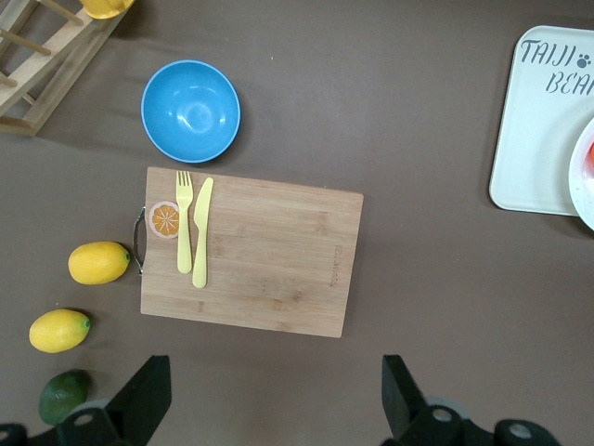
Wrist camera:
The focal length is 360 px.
- How far from the camera would you say the point at <190, 310> is?
- 22.9 inches
- How far from the camera would you say the point at <419, 65> is?
- 21.0 inches
- How far from the camera would you say the point at <221, 415> is?
- 24.8 inches
- How far from the camera would you say the point at <461, 373> is?
- 24.3 inches
- How far from the camera would you say the point at <64, 283> is?
- 23.1 inches
- How far from the camera would you say the point at <416, 137> is?
- 21.7 inches
